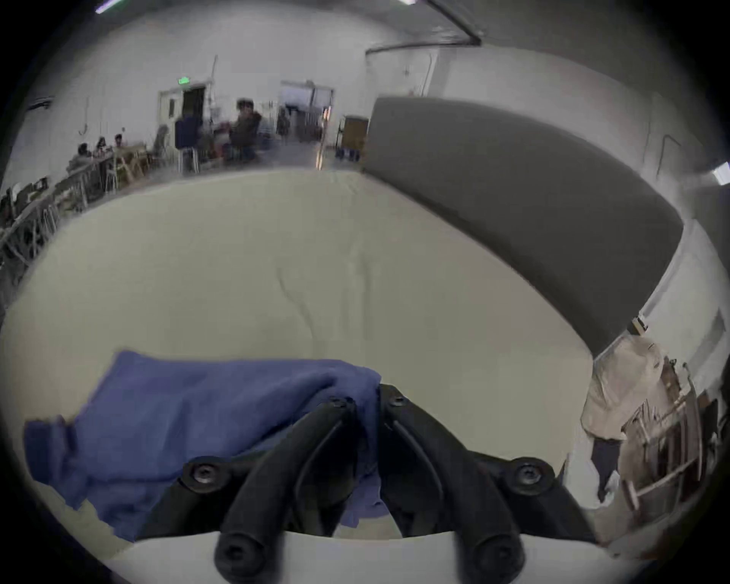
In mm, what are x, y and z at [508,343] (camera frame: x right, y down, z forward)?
(267, 96, 343)

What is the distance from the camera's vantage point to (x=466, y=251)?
0.589 metres

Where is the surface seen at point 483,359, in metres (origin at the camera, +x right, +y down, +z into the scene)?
(0.189, 0.107, 0.305)

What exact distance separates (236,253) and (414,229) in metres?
0.474

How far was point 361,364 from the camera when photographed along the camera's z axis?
10.24 inches

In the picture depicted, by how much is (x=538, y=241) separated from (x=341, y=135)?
588.9 centimetres

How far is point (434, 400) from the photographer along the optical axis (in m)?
0.241

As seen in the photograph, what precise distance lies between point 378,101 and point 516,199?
3.094ft

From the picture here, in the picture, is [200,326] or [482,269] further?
[482,269]

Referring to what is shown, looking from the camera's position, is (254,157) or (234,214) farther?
(254,157)

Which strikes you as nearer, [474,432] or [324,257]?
[474,432]

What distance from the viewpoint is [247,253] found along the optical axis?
0.375 meters

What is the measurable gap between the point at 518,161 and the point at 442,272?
1.564ft

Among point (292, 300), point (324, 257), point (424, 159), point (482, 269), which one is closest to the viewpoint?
point (292, 300)

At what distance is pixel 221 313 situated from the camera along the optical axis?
0.264 m

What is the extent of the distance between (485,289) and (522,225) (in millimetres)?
301

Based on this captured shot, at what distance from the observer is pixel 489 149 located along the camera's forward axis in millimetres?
548

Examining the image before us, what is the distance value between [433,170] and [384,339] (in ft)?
2.574

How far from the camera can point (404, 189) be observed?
3.079 feet

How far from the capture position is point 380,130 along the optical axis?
95.8cm

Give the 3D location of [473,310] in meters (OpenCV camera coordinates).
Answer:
(0.211, 0.034, 0.391)

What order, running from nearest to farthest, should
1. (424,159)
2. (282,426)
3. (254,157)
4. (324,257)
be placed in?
(282,426) < (324,257) < (424,159) < (254,157)

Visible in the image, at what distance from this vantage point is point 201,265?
1.061 feet
